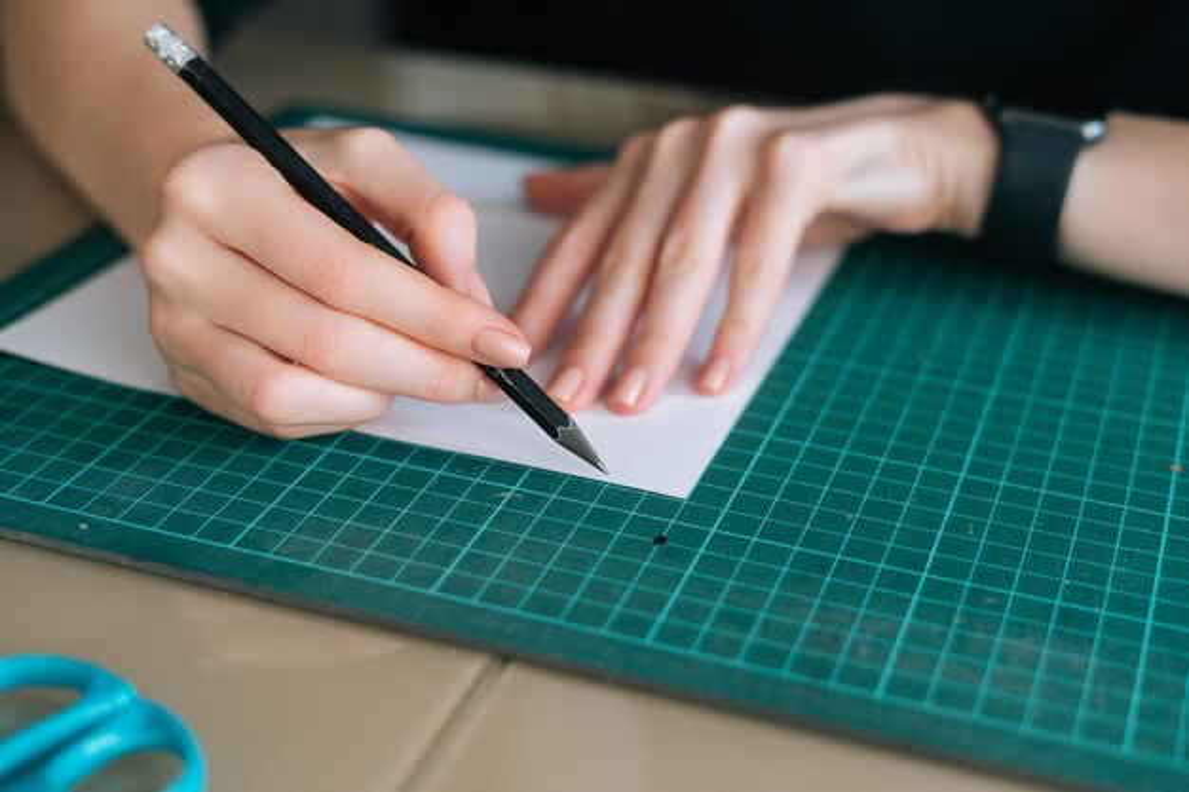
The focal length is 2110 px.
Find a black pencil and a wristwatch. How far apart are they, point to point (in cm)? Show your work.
Black pencil: pixel (346, 219), depth ≈ 55.9 cm
Wristwatch: pixel (1032, 179), depth ≈ 67.6 cm
Gap across the image ≈ 20.7 cm
Depth gap = 67.6 - 55.9 = 11.7 cm
Total distance = √(gap across the image² + depth gap²) = √(20.7² + 11.7²) = 23.8 cm
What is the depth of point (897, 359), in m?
0.634
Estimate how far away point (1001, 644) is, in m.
0.507
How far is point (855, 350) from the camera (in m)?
0.638
